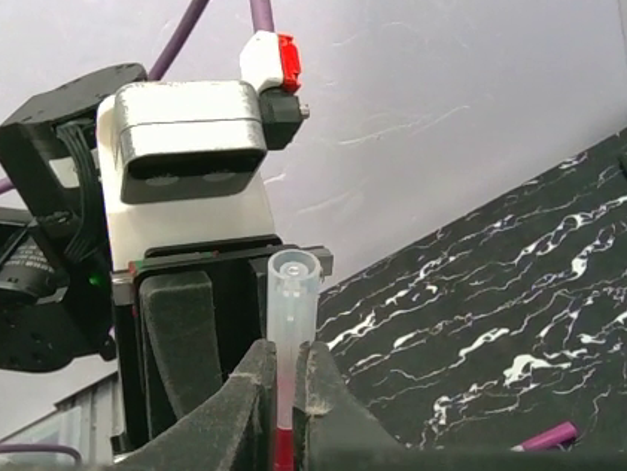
<question>Looking at this photo, what's the depth of pixel column 12, row 313 (centimetres)?</question>
<answer>30.0 centimetres</answer>
<question>Looking at this photo, what's the depth of pixel column 462, row 3 (centimetres)?</question>
<answer>72.9 centimetres</answer>
<question>Looking at this photo, what's the depth of pixel column 14, row 76 (centimetres)?</question>
<answer>63.8 centimetres</answer>
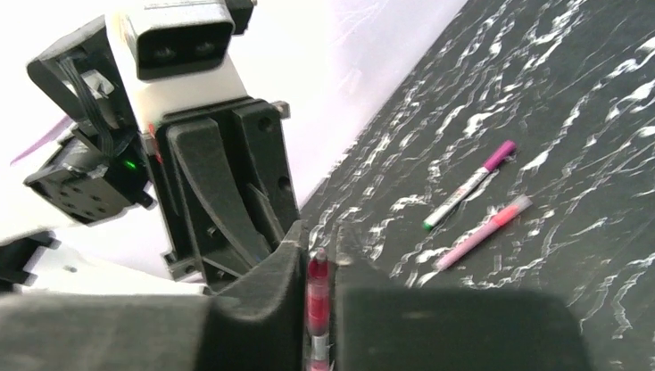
<question>Looking at this photo, what's the depth of pixel column 207, row 50 (centimetres)?</question>
<answer>18.3 centimetres</answer>
<question>Looking at this photo, what's the depth of pixel column 473, row 340 (centimetres)?</question>
<answer>3.1 centimetres</answer>
<question>Looking at this photo, what's the depth of pixel column 281, row 204 (centimetres)?</question>
<answer>19.9 centimetres</answer>
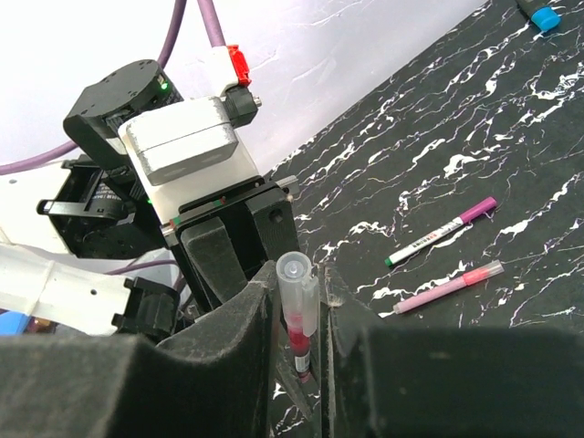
<question>Looking at this photo, what's the depth of pixel column 49, row 71 (centimetres)?</question>
<answer>58.5 centimetres</answer>
<question>Looking at this photo, what's the depth of pixel column 508, row 234 (centimetres)?</question>
<answer>40.3 centimetres</answer>
<question>Looking at this photo, what's the depth of pixel column 350, row 179 (centimetres)?</question>
<answer>59.4 centimetres</answer>
